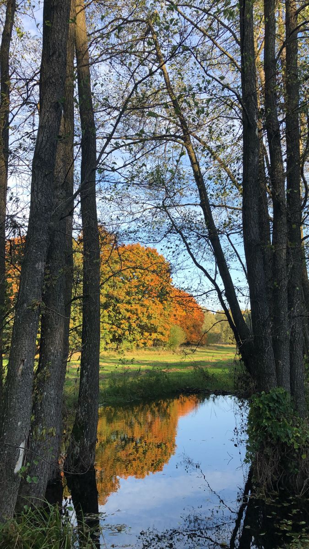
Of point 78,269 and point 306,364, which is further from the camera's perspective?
point 306,364

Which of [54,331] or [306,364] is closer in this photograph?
[54,331]

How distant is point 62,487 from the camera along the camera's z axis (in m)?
7.57

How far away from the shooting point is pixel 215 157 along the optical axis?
1018 centimetres

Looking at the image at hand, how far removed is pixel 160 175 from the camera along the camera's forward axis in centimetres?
770

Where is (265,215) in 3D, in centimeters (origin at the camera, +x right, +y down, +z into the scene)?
(222, -119, 843)

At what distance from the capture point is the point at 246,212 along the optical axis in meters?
7.95

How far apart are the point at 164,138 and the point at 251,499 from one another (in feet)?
20.9

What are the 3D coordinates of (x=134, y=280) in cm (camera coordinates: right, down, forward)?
(-51, 15, 1085)

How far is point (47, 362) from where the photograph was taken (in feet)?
20.1

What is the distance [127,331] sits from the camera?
29297 mm

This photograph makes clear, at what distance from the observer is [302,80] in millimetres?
8219

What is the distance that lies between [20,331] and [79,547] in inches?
90.1

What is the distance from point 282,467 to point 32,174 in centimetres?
597

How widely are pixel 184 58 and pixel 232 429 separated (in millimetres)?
9803

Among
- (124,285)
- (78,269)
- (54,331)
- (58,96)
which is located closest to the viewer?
(58,96)

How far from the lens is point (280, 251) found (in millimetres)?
7961

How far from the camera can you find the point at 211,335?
3925 cm

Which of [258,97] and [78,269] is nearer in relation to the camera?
[78,269]

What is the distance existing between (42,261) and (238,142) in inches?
284

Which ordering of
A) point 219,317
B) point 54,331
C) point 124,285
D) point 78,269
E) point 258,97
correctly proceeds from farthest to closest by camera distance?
point 219,317
point 124,285
point 258,97
point 78,269
point 54,331

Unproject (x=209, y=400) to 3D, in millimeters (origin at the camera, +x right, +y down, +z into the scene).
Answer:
(2186, 5019, 16781)

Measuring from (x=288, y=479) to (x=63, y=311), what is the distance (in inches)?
179
